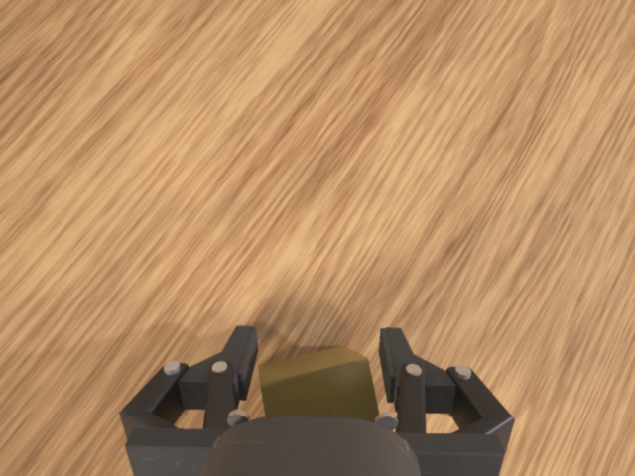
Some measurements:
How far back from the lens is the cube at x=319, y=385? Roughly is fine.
Around 0.12 m
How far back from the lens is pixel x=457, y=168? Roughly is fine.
Around 0.18 m
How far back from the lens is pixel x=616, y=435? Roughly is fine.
Around 0.18 m
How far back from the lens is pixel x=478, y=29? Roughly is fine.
Around 0.20 m
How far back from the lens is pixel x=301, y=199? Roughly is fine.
Around 0.17 m
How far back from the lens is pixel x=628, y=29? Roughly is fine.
Around 0.22 m
